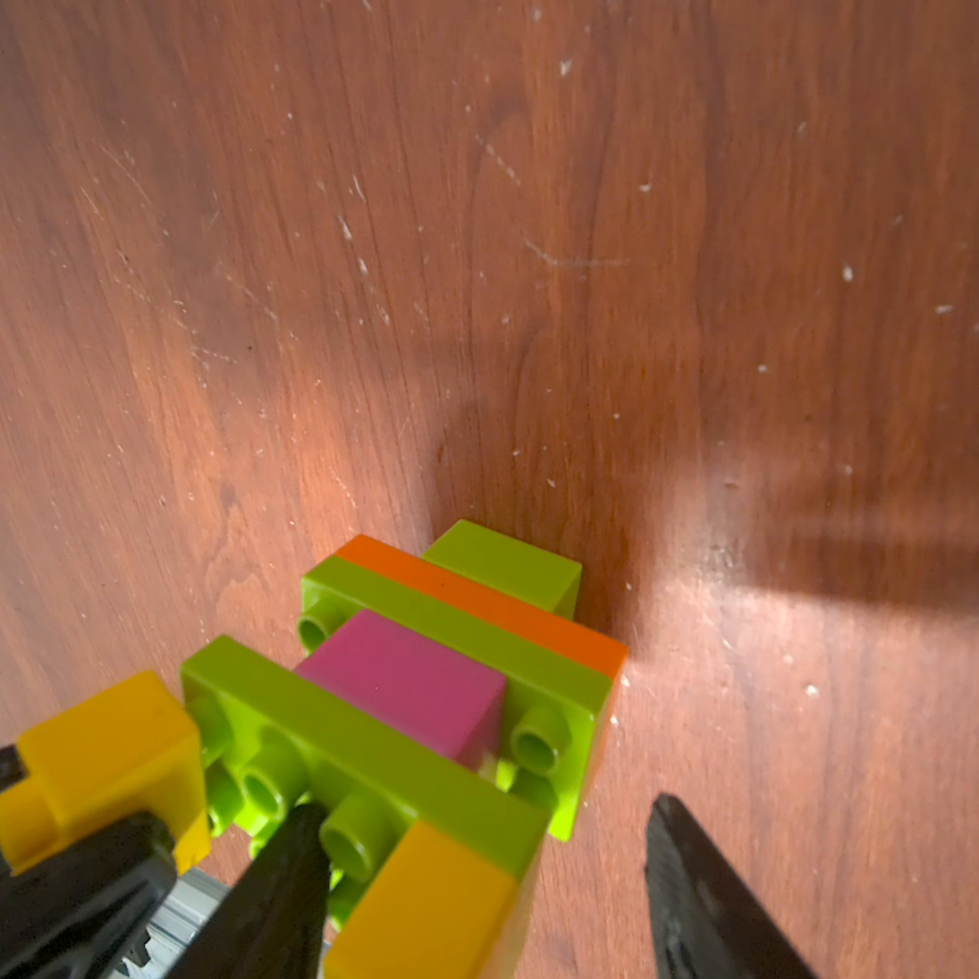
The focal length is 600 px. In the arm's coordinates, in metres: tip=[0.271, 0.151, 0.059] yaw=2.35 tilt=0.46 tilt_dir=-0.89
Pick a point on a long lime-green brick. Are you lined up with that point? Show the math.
Long lime-green brick: at (358, 755)
Spot straight below the gripper: (527, 778)
Error right in the picture ≈ -0.016 m
Error up in the picture ≈ 0.019 m
Picture right, in the arm's axes = (cos(yaw), sin(yaw)) = (cos(2.35), sin(2.35)) = (-0.703, 0.711)
Picture up, in the arm's axes = (-sin(yaw), cos(yaw)) = (-0.711, -0.703)
Move = error right × picture right + error up × picture up = -0.016 × (-0.703, 0.711) + 0.019 × (-0.711, -0.703) = (-0.002, -0.025) m
New position = tip + move = (0.271, 0.151) + (-0.002, -0.025) = (0.269, 0.126) m
Distance to move = √((-0.002)² + (-0.025)²) = 0.025 m
Lined up (within 0.02 m)? 0.025 ≥ 0.02, so no
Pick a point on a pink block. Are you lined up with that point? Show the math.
Pink block: at (435, 695)
Spot straight below the gripper: (527, 778)
Error right in the picture ≈ -0.014 m
Error up in the picture ≈ 0.019 m
Picture right, in the arm's axes = (cos(yaw), sin(yaw)) = (cos(2.35), sin(2.35)) = (-0.703, 0.711)
Picture up, in the arm's axes = (-sin(yaw), cos(yaw)) = (-0.711, -0.703)
Move = error right × picture right + error up × picture up = -0.014 × (-0.703, 0.711) + 0.019 × (-0.711, -0.703) = (-0.004, -0.023) m
New position = tip + move = (0.271, 0.151) + (-0.004, -0.023) = (0.267, 0.128) m
Distance to move = √((-0.004)² + (-0.023)²) = 0.023 m
Lined up (within 0.02 m)? 0.023 ≥ 0.02, so no
